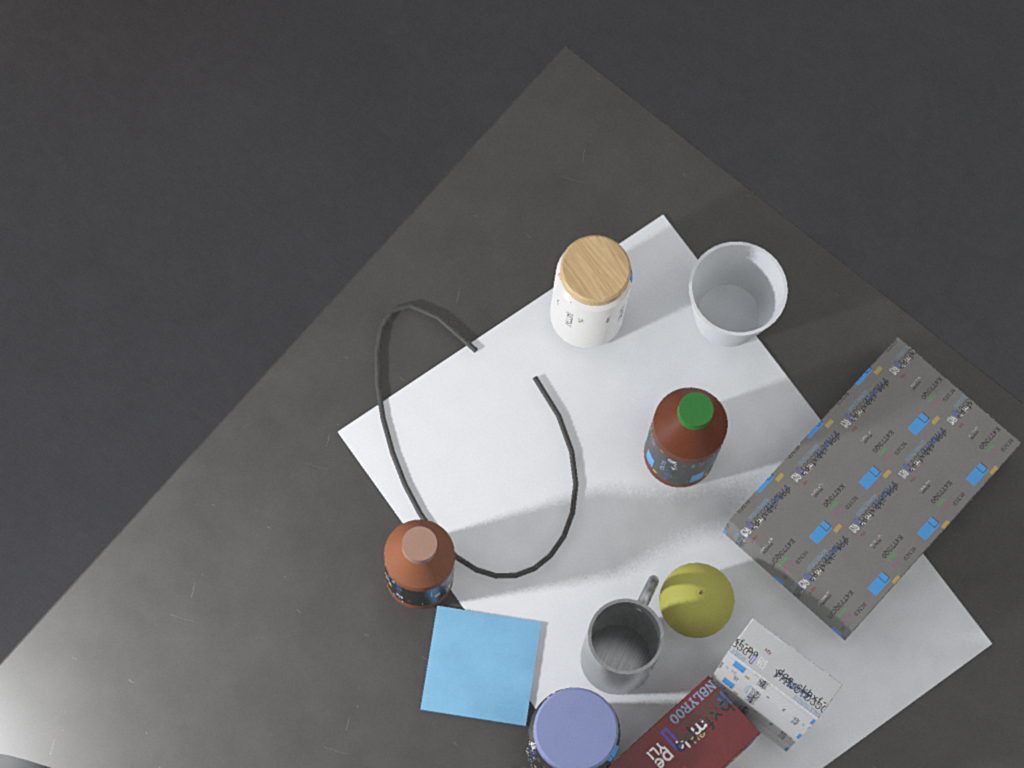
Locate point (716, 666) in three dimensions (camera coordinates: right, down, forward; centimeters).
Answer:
(18.4, 25.4, 225.1)

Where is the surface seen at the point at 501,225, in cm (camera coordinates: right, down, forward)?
(-1.0, -15.0, 236.6)

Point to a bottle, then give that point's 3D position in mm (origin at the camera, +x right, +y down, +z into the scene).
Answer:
(419, 563), at (-79, 154, 2147)

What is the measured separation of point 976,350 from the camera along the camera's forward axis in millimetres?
3344

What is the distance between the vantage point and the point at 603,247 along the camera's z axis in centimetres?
221.7

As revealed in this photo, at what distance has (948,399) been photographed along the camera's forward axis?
7.477 feet

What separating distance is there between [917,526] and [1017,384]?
3.734 ft

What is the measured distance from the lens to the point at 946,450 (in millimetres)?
2265

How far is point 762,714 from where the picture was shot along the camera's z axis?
217.1 centimetres

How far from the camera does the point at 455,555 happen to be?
2.267 meters

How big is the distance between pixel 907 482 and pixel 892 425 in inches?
2.14

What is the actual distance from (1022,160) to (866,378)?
1.238m

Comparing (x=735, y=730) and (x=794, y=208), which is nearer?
(x=735, y=730)

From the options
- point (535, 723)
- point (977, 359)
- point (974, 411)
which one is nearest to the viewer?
point (535, 723)

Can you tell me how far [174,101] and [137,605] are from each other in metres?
1.299

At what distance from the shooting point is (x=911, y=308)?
335.8 centimetres

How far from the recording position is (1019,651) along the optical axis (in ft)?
7.437

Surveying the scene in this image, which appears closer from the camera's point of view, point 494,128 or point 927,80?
point 494,128

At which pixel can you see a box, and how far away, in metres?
(774, 685), 2.060 metres
